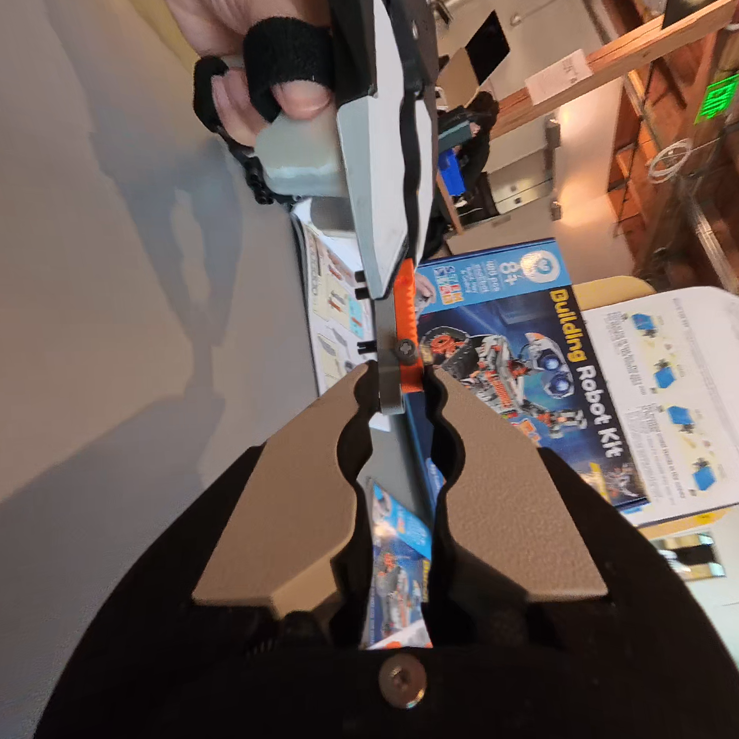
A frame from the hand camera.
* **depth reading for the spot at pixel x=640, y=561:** 6.2 centimetres.
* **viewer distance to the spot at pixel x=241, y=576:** 6.6 centimetres.
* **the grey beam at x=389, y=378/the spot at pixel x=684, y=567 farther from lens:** The spot at pixel x=684, y=567.
